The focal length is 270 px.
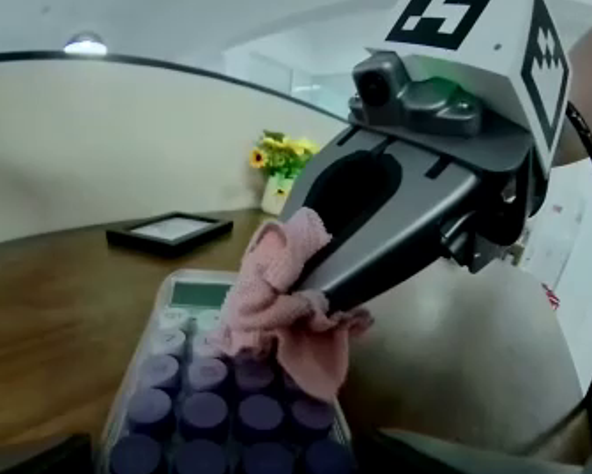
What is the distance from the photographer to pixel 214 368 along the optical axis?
10.3 centimetres

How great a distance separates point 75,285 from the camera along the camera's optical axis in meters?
0.179

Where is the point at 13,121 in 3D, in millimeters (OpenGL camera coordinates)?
(-355, 188, -235)

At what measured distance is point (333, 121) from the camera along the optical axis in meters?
0.788

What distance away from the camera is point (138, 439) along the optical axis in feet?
0.219

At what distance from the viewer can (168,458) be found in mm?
69

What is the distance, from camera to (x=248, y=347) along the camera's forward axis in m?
0.107

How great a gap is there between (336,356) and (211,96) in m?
0.515

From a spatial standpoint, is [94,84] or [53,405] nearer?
[53,405]

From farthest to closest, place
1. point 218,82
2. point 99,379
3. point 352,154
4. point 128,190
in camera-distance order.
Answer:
point 218,82, point 128,190, point 352,154, point 99,379

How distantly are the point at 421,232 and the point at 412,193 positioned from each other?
0.061ft

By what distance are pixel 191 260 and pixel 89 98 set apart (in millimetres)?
305

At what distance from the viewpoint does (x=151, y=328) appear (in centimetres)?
12.2

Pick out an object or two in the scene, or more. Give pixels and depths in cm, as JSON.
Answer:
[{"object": "keys", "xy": [221, 430], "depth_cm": 8.2}, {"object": "cloth", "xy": [287, 313], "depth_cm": 10.5}]

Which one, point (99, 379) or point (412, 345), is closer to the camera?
point (99, 379)

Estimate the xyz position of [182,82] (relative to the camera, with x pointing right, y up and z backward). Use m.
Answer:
(-0.179, 0.279, -0.427)

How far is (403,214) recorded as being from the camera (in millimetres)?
114

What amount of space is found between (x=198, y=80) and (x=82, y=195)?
0.287 meters
